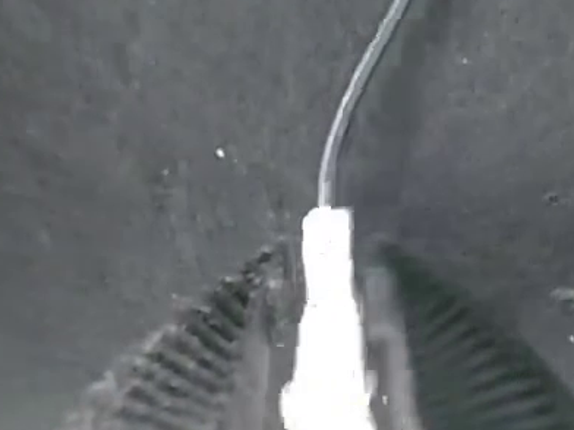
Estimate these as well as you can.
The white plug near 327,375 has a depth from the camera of 11.6 cm.
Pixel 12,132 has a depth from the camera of 13.9 cm.
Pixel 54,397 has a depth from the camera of 16.5 cm.
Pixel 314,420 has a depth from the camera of 11.6 cm.
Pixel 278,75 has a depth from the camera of 12.9 cm.
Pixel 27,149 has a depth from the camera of 14.0 cm.
